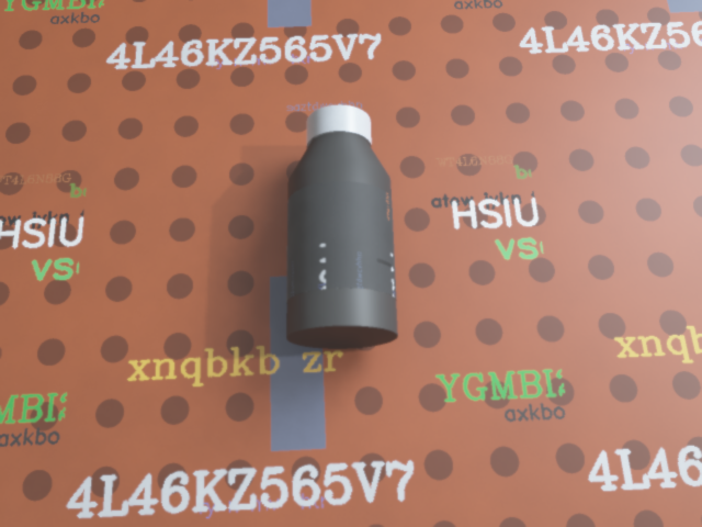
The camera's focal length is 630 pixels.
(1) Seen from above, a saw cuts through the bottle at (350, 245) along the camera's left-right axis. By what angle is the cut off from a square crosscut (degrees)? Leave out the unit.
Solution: 2
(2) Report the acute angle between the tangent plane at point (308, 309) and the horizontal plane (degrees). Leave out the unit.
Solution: 34
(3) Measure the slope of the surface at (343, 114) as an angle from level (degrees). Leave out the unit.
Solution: 10
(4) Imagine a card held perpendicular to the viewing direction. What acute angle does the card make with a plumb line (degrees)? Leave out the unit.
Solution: 71
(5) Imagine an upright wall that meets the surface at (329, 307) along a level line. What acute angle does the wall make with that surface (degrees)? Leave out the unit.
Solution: 78
